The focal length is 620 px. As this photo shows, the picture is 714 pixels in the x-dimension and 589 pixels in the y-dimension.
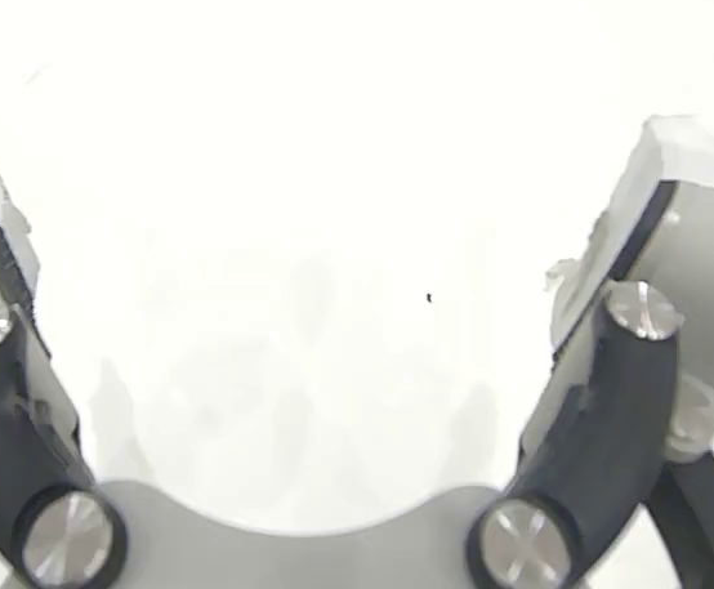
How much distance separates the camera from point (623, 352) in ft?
0.266

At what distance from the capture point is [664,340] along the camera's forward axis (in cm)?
8.2

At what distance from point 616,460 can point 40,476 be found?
63mm

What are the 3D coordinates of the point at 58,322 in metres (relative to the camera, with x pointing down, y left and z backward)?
(0.011, 0.094, -0.196)

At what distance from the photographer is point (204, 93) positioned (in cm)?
23.6

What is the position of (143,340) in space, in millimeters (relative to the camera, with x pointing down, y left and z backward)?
(15, 67, -201)

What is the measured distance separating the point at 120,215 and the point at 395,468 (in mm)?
121

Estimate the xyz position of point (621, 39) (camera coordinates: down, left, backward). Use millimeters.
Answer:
(-120, -129, -292)

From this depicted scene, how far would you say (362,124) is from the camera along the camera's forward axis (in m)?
0.247

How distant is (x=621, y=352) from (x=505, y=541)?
1.12 inches

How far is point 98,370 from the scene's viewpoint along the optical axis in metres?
0.195

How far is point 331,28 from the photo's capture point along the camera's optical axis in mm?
260

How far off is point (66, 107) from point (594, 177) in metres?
0.214

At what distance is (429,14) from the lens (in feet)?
0.897

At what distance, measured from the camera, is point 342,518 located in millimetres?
200

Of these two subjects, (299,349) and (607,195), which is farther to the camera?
(607,195)

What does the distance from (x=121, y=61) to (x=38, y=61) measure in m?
0.034

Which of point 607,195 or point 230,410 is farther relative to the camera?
point 607,195

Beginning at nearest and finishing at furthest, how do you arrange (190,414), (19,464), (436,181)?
(19,464) → (190,414) → (436,181)

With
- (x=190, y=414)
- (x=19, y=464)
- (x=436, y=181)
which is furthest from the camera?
(x=436, y=181)

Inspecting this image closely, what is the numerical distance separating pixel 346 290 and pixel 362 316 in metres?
0.010

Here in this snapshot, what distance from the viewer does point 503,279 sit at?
238mm

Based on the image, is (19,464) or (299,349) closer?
(19,464)
